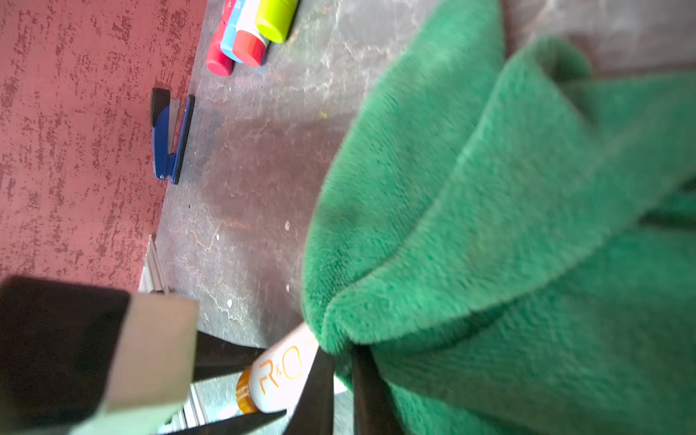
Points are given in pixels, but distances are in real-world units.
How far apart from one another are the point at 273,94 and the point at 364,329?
224mm

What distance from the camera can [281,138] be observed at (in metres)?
0.22

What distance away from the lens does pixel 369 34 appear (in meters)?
0.15

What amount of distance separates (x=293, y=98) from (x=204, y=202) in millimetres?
214

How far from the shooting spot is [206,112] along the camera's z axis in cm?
38.6

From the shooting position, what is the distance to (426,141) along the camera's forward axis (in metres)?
0.10

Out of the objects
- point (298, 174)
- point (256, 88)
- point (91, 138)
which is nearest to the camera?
point (298, 174)

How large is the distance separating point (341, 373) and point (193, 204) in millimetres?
372

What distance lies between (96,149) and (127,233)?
17.8 cm

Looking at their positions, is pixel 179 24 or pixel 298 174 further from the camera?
pixel 179 24

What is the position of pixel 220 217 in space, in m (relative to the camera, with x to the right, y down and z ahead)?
(-0.148, 0.005, 0.293)

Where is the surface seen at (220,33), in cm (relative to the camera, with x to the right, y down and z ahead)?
(-14.6, -19.8, 28.8)

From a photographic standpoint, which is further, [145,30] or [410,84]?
[145,30]

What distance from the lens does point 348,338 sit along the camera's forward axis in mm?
83

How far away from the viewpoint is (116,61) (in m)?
0.47

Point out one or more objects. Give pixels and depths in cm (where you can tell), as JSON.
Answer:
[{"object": "tube", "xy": [278, 376], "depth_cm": 12.8}, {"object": "cloth", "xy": [489, 226]}]

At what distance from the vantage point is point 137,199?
550 millimetres

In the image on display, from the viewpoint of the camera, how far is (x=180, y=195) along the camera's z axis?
0.43 meters
